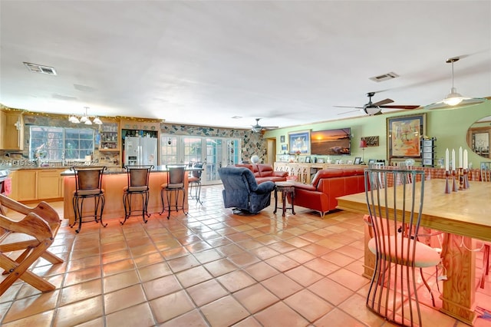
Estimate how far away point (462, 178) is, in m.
2.791
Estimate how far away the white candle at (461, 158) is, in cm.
262.7
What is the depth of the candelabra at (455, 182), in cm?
250.6
